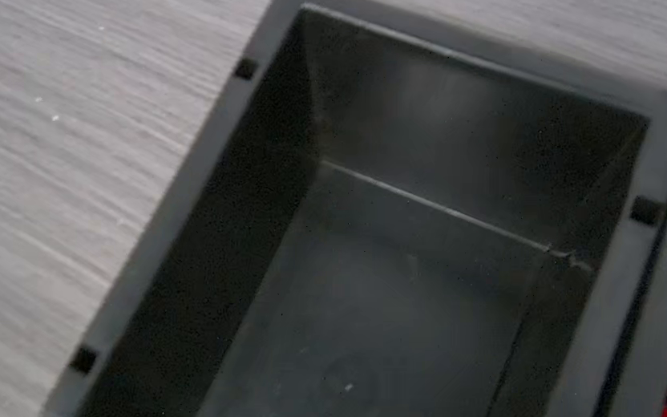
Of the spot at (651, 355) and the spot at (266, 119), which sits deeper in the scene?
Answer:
The spot at (266, 119)
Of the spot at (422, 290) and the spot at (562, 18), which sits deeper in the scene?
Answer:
The spot at (562, 18)
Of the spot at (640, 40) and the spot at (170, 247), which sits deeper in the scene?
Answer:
The spot at (640, 40)
